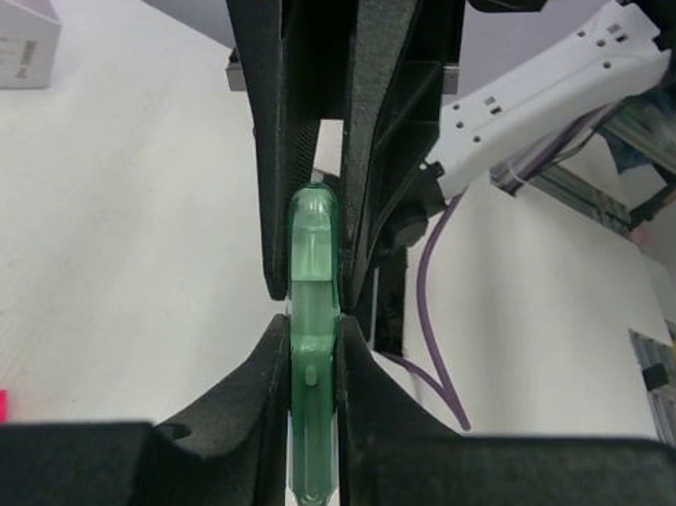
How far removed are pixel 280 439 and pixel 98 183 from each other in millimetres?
415

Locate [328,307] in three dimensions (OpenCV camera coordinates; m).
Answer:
(-0.002, 0.013, 0.131)

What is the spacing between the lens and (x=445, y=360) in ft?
1.770

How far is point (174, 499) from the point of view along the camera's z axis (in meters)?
0.047

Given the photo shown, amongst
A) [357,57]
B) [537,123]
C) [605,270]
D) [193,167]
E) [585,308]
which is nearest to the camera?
[357,57]

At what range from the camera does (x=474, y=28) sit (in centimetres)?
68.2

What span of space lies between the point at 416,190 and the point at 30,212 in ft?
0.983

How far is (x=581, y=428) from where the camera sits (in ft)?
1.941

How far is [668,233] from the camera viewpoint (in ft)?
5.116

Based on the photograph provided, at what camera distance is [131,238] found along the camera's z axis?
0.444 m

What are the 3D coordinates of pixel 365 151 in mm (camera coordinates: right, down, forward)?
(7, -24, 128)

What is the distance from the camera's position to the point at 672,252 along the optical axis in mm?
1535

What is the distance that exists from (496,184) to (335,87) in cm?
66.4

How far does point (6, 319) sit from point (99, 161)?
16.8 cm

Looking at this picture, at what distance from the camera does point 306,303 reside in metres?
0.129

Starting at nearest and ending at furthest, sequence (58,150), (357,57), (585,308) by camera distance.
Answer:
(357,57) < (58,150) < (585,308)

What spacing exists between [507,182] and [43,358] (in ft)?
2.116

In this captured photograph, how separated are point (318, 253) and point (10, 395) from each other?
30.5 cm

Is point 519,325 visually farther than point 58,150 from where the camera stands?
Yes

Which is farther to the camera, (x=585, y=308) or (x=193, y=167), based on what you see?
(x=585, y=308)

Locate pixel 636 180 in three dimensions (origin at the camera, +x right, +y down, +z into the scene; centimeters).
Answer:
(64.3, -15.6, 114.4)

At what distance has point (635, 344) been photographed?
75.0 centimetres

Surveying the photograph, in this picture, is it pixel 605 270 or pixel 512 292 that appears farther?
pixel 605 270
